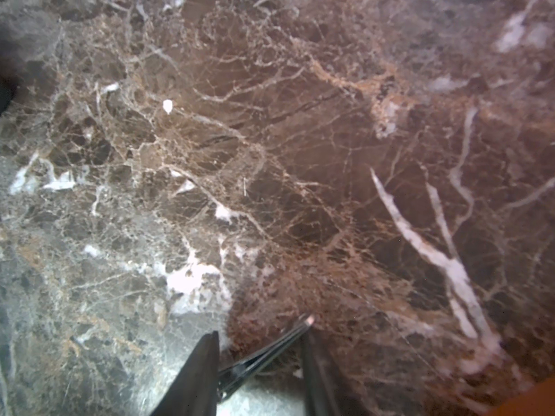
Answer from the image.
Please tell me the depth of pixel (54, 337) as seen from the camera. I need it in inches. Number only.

4.4

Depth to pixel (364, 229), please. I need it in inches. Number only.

4.1

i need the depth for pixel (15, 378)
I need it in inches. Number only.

4.3

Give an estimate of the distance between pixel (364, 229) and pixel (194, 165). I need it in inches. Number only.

3.3

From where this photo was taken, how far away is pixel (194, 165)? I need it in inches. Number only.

4.5

